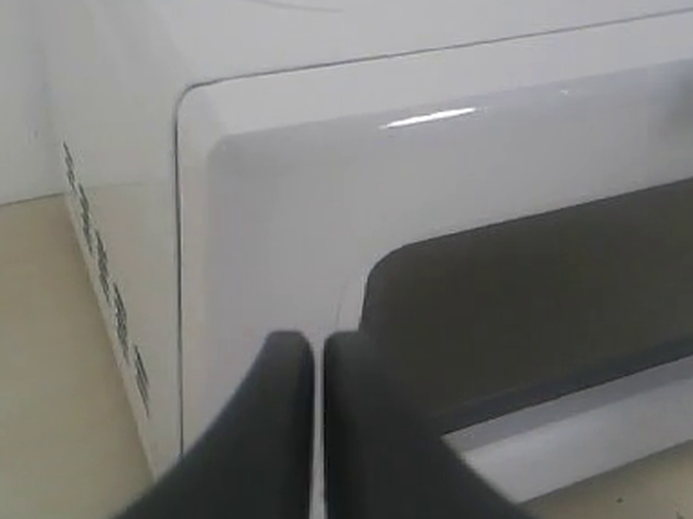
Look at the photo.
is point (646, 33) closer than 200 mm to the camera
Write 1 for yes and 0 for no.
0
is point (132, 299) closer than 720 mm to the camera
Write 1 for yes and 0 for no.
1
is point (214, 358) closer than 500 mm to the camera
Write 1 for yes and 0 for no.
1
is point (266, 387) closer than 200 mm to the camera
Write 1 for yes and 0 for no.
1
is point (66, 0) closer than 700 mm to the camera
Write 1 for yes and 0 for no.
1
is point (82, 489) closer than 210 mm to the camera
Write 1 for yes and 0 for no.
0
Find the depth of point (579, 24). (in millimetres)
about 275 mm
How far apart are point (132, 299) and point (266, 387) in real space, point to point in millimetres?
about 295 mm
